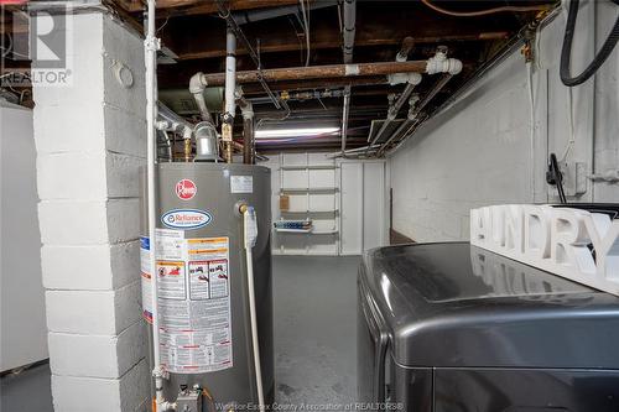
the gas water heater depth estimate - 1.34 m
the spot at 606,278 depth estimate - 0.78 m
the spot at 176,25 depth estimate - 1.97 m
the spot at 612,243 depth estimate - 0.76 m
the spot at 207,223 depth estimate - 1.34 m
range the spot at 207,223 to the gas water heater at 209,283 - 0.25 m
